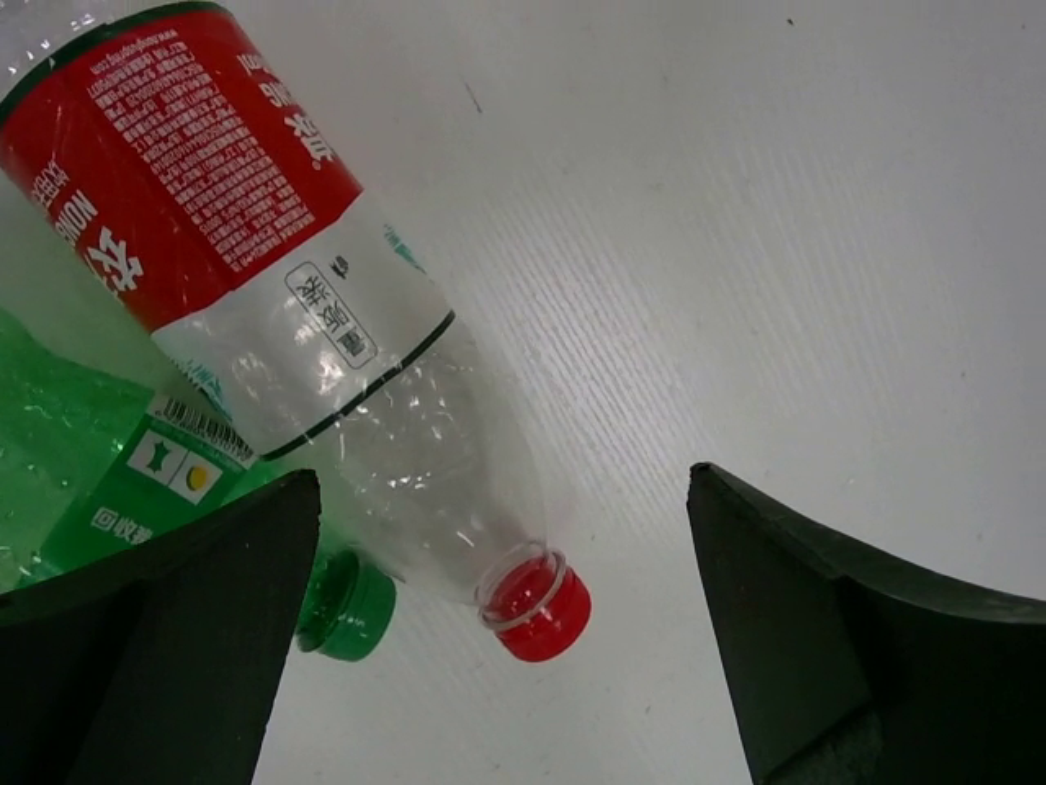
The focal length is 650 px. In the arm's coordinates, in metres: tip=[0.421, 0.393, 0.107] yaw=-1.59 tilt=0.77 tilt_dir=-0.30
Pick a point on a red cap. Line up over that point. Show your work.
Red cap: pixel (540, 602)
Where the gripper would land: (457, 427)
Offset right in the image ≈ 0.019 m
Offset up in the image ≈ -0.051 m
Image right, in the arm's axes = (cos(yaw), sin(yaw)) = (cos(-1.59), sin(-1.59)) = (-0.019, -1.000)
Image up, in the arm's axes = (-sin(yaw), cos(yaw)) = (1.000, -0.019)
Move = offset right × image right + offset up × image up = 0.019 × (-0.019, -1.000) + (-0.051) × (1.000, -0.019) = (-0.051, -0.018) m
Goal = tip + move = (0.421, 0.393) + (-0.051, -0.018) = (0.370, 0.375) m
Distance to move = √((-0.051)² + (-0.018)²) = 0.054 m
Lined up before moving (within 0.02 m)? 0.054 ≥ 0.02, so no
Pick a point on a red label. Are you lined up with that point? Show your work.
Red label: pixel (245, 213)
Where the gripper would land: (457, 427)
Offset right in the image ≈ -0.053 m
Offset up in the image ≈ 0.061 m
Image right, in the arm's axes = (cos(yaw), sin(yaw)) = (cos(-1.59), sin(-1.59)) = (-0.019, -1.000)
Image up, in the arm's axes = (-sin(yaw), cos(yaw)) = (1.000, -0.019)
Move = offset right × image right + offset up × image up = -0.053 × (-0.019, -1.000) + 0.061 × (1.000, -0.019) = (0.062, 0.052) m
Goal = tip + move = (0.421, 0.393) + (0.062, 0.052) = (0.483, 0.445) m
Distance to move = √(0.062² + 0.052²) = 0.081 m
Lined up (within 0.02 m)? 0.081 ≥ 0.02, so no
